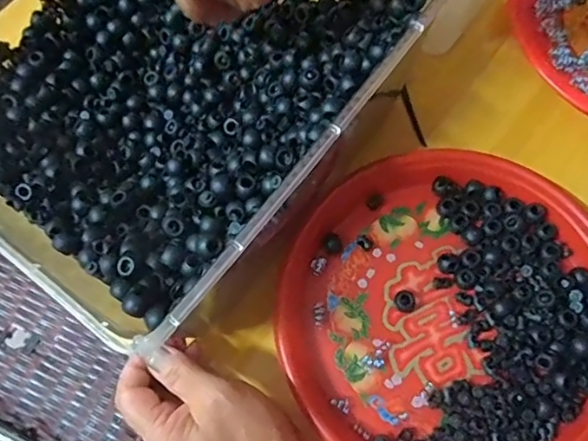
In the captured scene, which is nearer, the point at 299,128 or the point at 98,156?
the point at 299,128

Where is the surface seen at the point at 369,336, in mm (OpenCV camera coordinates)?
(54, 83, 367)

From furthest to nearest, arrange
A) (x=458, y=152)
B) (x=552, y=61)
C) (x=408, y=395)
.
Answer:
(x=552, y=61), (x=458, y=152), (x=408, y=395)

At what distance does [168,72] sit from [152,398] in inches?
10.23

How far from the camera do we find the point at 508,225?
0.386m

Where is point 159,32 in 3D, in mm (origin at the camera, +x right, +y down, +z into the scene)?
(-110, -154, 446)

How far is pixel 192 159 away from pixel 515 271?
9.76 inches

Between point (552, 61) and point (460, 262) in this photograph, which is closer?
point (460, 262)

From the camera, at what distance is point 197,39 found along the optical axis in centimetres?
44.1

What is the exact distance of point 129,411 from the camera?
0.968ft

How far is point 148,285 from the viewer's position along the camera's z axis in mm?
308

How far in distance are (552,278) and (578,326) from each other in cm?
3.9

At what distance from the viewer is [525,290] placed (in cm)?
36.6

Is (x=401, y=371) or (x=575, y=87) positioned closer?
(x=401, y=371)

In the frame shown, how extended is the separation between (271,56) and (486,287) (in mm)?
234

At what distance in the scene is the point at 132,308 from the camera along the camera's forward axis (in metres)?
0.285

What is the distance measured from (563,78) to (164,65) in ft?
1.053

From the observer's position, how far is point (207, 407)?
0.288 metres

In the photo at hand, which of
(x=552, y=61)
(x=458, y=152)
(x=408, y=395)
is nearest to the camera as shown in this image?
(x=408, y=395)

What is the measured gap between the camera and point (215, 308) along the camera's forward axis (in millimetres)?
392

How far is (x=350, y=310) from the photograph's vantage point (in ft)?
1.231

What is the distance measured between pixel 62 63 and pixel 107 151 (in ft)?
0.271

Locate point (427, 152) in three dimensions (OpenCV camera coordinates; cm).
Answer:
(10.1, -5.0, 39.6)
